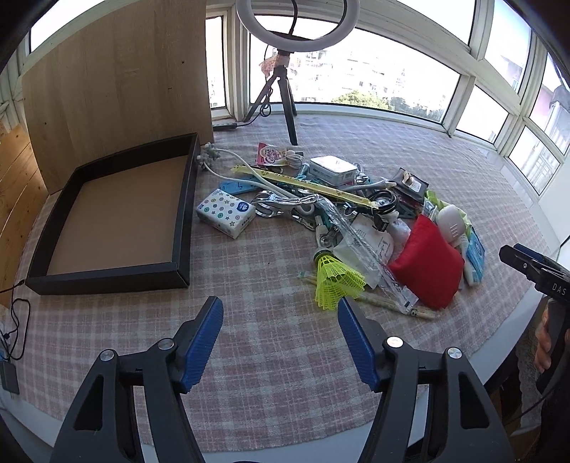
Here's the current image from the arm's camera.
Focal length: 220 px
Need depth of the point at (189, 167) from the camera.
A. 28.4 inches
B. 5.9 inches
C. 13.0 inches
C
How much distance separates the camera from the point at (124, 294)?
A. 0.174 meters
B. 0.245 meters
B
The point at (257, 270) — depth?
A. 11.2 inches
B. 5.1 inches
A
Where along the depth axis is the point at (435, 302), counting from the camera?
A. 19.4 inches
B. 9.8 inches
B
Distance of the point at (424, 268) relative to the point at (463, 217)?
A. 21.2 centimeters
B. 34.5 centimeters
A
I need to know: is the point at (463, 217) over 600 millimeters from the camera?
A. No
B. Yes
A
